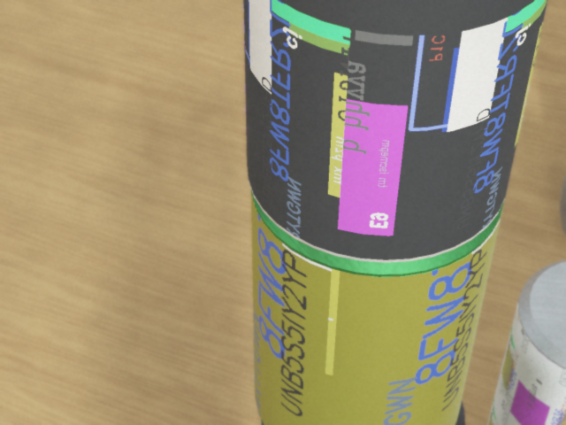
* **farther from lens, the point at <41, 274> or the point at <323, 7>:** The point at <41, 274>.
* **farther target (the point at <475, 287>, the point at <471, 34>):** The point at <475, 287>.
* **the point at <562, 382> distance from viewpoint:** 43.5 cm.
* **the point at <257, 166> vs the point at <497, 318> closest:** The point at <257, 166>.
